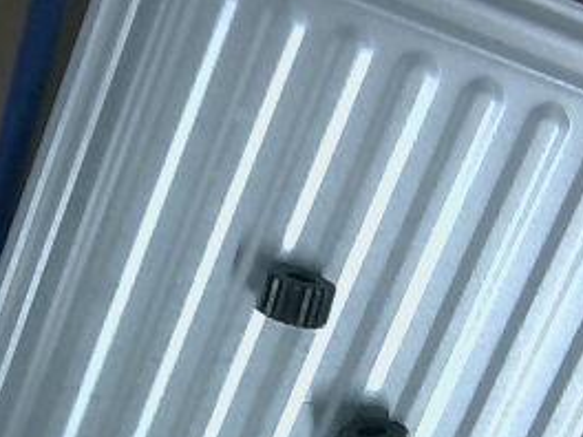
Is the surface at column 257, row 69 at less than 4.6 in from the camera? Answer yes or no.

no

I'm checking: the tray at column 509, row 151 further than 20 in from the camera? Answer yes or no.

no

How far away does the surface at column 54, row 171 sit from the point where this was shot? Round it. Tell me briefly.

The estimated depth of the surface at column 54, row 171 from the camera is 11 in.

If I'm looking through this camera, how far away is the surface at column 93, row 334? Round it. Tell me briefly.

The surface at column 93, row 334 has a depth from the camera of 12 in.

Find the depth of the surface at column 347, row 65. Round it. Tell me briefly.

The surface at column 347, row 65 sits 11 in from the camera.

